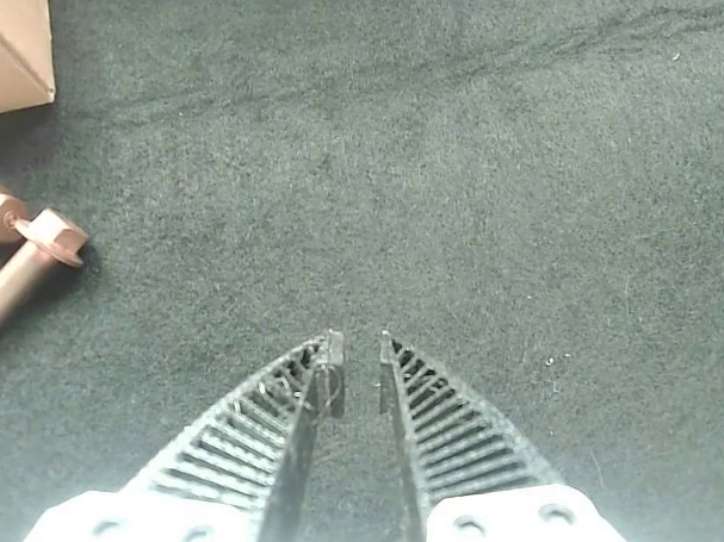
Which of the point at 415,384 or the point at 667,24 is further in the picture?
the point at 667,24

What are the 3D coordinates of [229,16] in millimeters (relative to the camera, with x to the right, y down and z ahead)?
(-48, -93, 197)

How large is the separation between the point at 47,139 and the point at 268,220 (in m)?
0.08

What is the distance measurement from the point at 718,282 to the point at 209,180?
0.545ft

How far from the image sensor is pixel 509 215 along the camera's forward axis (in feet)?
0.58

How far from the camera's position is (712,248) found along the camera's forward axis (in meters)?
0.17

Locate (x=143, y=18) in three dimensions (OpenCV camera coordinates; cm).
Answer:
(-8.0, -9.2, 19.7)

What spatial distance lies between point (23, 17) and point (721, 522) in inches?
10.32

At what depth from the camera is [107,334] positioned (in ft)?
0.55

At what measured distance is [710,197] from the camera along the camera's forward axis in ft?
0.58

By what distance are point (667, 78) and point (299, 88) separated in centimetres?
13.0

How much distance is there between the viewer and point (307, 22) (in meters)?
0.20

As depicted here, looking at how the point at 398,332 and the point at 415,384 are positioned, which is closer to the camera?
the point at 415,384

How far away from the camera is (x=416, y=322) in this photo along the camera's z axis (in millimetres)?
167

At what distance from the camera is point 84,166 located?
18.1 centimetres

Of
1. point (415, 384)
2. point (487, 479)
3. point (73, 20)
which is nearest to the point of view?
point (487, 479)

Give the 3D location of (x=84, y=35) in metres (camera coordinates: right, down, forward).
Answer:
(-0.101, -0.085, 0.195)

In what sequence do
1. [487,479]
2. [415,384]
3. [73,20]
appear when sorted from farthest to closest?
[73,20]
[415,384]
[487,479]

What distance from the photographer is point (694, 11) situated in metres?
0.20

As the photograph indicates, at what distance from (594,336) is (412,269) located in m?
0.06

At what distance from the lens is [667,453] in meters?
0.16

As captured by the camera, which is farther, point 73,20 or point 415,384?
point 73,20

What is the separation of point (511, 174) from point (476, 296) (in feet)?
0.14
